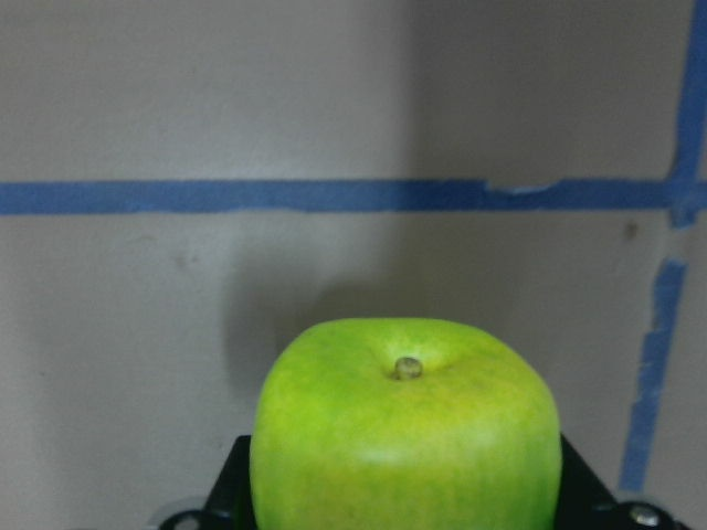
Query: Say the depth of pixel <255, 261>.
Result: Pixel <255, 261> sits about 0.167 m away.
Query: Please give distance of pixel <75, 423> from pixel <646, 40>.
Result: Somewhere around 0.224 m.
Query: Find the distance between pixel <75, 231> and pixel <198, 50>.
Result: It comes to 0.068 m.
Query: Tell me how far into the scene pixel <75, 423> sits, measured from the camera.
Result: It's about 0.179 m away.
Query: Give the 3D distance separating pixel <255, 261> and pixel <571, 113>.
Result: Approximately 0.110 m.
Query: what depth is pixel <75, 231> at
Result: I'd estimate 0.162 m.
